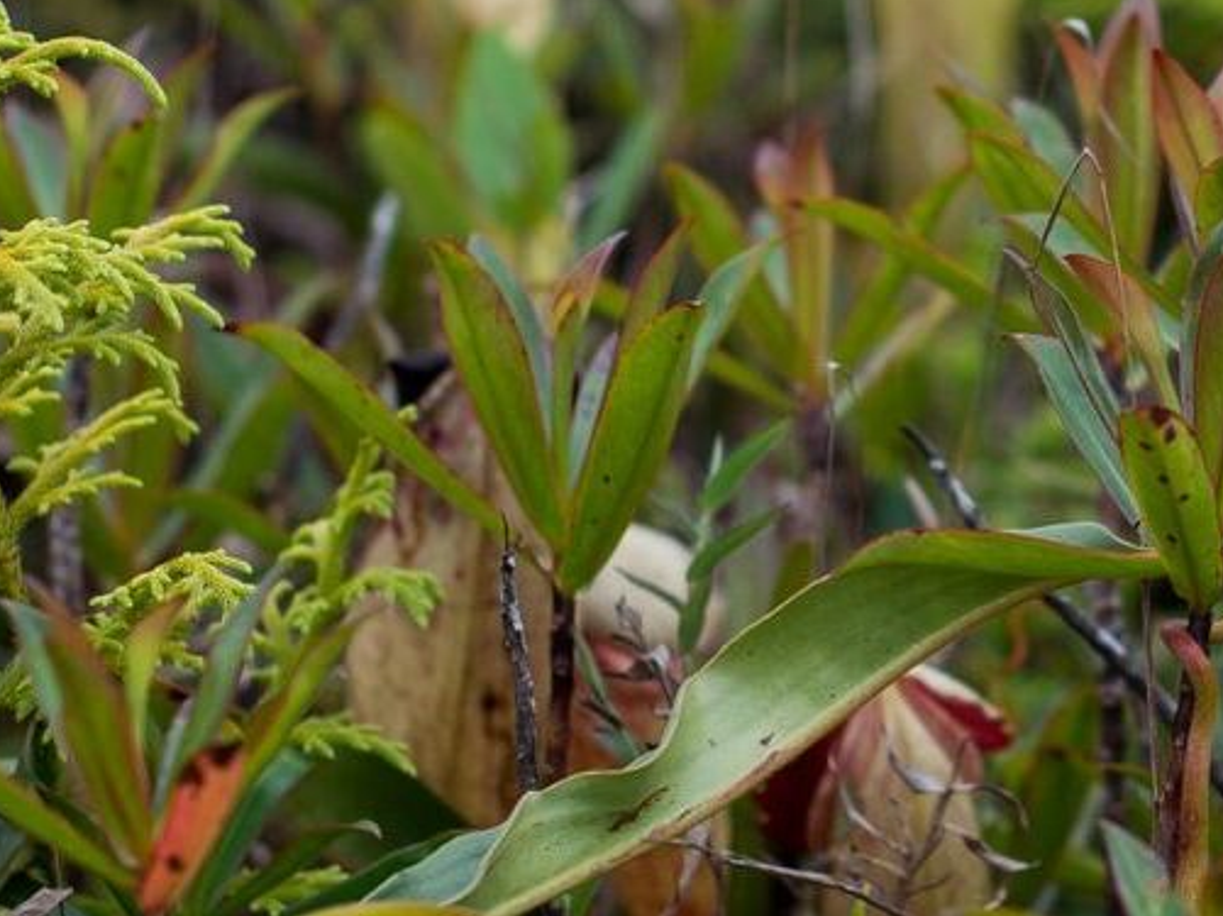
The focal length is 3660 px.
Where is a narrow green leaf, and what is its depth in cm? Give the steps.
Pixel: (784, 694)
Edges: (462, 900), (1092, 526)
Apparent span = √((1092 − 462)² + (900 − 526)²) = 733 px
True span ≈ 8.5 cm
Depth = focal length × true span / apparent span = 3660 × 8.5 / 733 = 42.4 cm
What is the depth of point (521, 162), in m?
0.659
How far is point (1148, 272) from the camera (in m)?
0.471
